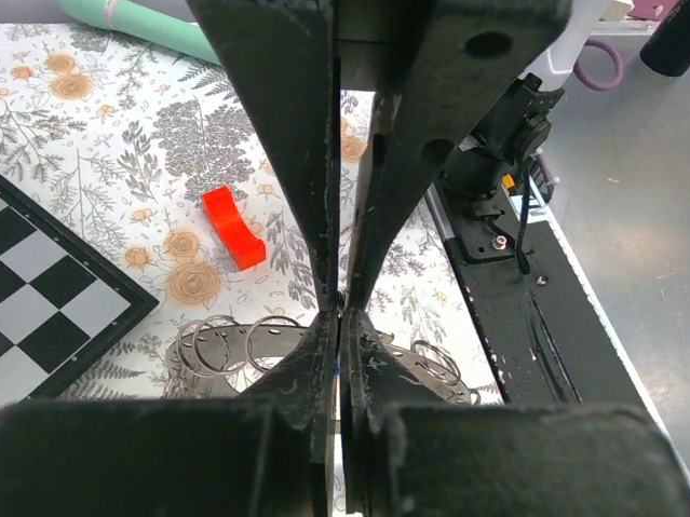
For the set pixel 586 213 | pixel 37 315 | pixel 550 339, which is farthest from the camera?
pixel 586 213

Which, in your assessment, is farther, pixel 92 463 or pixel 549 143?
pixel 549 143

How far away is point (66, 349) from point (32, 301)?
0.049m

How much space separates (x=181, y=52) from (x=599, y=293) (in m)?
0.530

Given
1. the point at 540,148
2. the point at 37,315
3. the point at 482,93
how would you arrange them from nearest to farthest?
1. the point at 482,93
2. the point at 37,315
3. the point at 540,148

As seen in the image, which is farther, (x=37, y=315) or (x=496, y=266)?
(x=496, y=266)

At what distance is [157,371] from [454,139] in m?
0.326

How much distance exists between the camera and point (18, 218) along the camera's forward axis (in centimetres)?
38.5

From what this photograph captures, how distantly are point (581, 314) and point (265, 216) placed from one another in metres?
0.312

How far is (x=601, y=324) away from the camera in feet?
1.399

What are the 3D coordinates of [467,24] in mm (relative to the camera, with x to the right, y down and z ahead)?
(18, -35, 69)

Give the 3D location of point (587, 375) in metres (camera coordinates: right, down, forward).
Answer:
(0.212, 0.102, 0.398)

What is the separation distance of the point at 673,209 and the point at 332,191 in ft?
1.841

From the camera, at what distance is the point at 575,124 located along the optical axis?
575mm

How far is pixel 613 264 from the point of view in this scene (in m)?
0.467

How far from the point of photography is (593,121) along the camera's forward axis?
1.914 feet

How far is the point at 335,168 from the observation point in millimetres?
105

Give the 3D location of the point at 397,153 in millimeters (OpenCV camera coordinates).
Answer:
(12, -23, 101)

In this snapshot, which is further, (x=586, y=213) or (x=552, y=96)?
(x=586, y=213)

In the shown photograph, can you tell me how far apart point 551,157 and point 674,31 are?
295 mm

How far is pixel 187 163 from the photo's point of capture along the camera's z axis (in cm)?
46.5

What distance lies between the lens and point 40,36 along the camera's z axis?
53.2cm

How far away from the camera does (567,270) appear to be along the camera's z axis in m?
0.453
